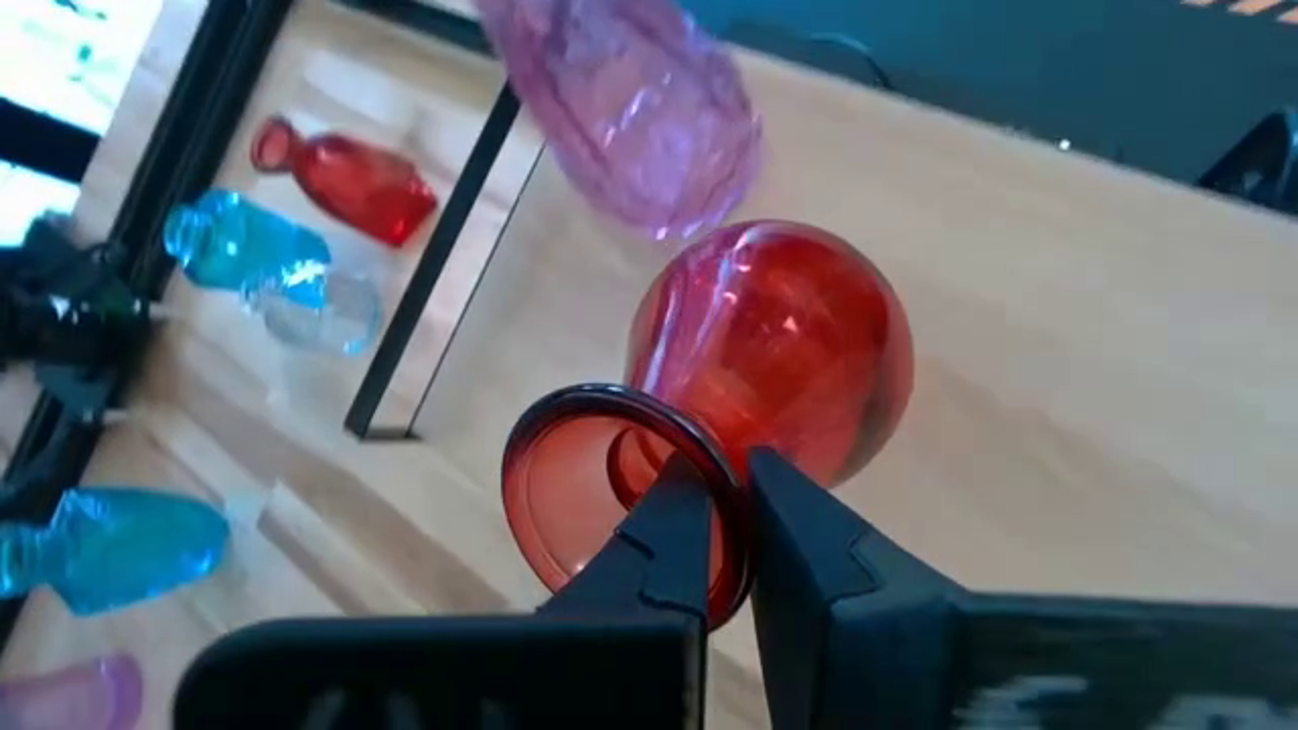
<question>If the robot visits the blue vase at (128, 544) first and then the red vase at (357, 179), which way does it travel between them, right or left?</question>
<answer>Right.</answer>
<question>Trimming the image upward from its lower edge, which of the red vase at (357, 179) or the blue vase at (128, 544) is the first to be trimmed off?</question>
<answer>The blue vase.</answer>
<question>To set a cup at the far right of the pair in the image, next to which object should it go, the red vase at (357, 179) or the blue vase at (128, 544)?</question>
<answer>The red vase.</answer>
